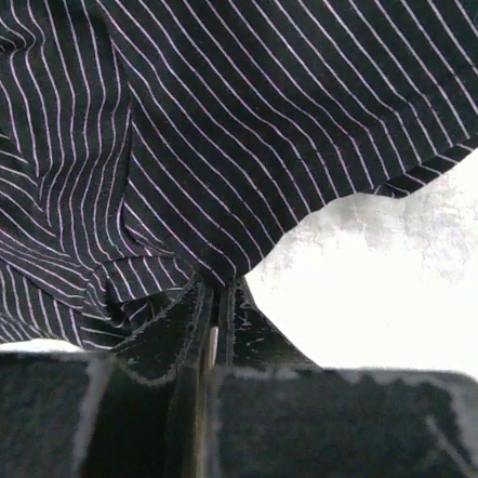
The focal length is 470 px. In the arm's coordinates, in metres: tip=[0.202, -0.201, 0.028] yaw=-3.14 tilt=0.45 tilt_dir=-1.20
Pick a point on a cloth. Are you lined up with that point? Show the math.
Cloth: pixel (77, 123)
Going straight down, the gripper lands at: (233, 252)
Error right in the image ≈ -0.048 m
Error up in the image ≈ 0.044 m
Image right, in the arm's axes = (cos(yaw), sin(yaw)) = (cos(-3.14), sin(-3.14)) = (-1.000, -0.002)
Image up, in the arm's axes = (-sin(yaw), cos(yaw)) = (0.002, -1.000)
Move = error right × image right + error up × image up = -0.048 × (-1.000, -0.002) + 0.044 × (0.002, -1.000) = (0.048, -0.044) m
Goal = tip + move = (0.202, -0.201) + (0.048, -0.044) = (0.250, -0.245) m
Length of the move = √(0.048² + (-0.044)²) = 0.065 m
Lined up (within 0.02 m)? 0.065 ≥ 0.02, so no
